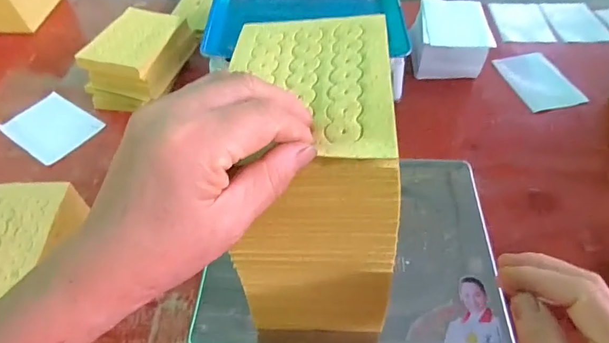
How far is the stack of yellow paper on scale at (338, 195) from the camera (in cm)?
33.1
